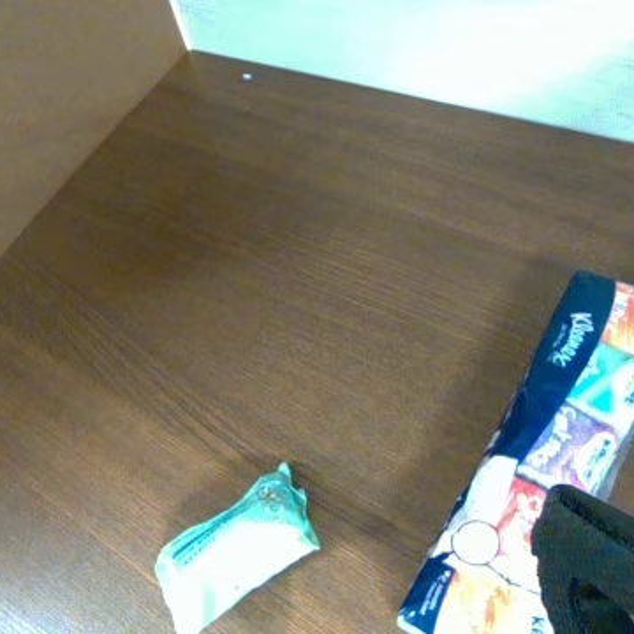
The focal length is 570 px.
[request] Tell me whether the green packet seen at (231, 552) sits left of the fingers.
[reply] yes
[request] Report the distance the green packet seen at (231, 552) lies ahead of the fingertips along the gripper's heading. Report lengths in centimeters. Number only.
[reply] 20
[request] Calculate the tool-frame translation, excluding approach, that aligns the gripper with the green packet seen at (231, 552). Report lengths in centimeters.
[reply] left by 2, down by 23
